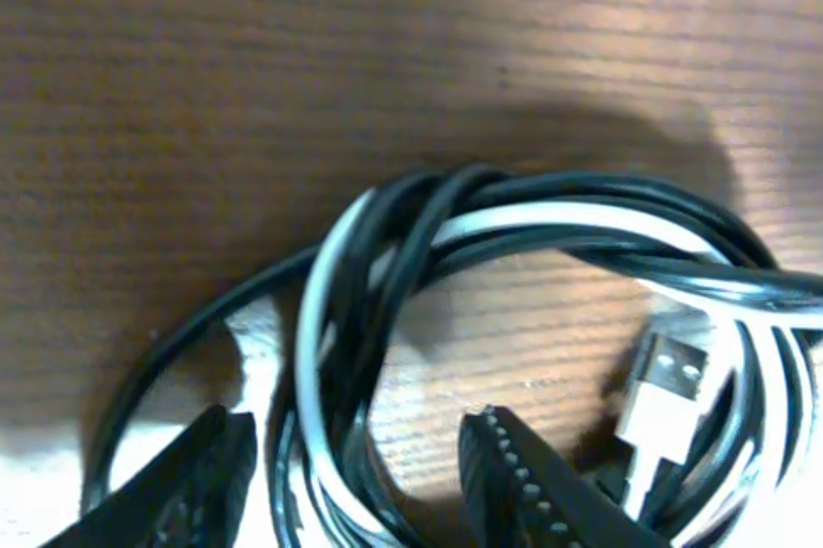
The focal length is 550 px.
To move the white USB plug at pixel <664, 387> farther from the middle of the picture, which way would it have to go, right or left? right
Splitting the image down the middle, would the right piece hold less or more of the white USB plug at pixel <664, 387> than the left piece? more
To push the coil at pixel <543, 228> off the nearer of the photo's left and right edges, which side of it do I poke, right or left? left
